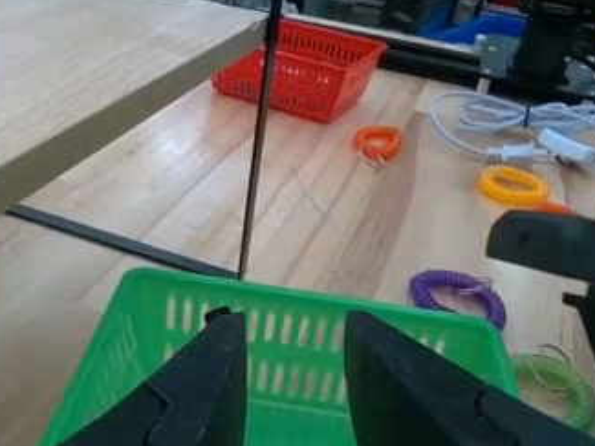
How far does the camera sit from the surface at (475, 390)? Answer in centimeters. 7 cm from the camera.
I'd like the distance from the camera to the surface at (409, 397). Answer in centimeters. About 7 cm from the camera.
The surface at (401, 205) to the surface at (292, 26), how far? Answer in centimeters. About 29 cm, straight-line.
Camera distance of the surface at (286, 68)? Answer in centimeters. The depth is 55 cm.
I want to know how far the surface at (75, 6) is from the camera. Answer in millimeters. Around 247 mm.
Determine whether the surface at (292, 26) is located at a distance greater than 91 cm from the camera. No
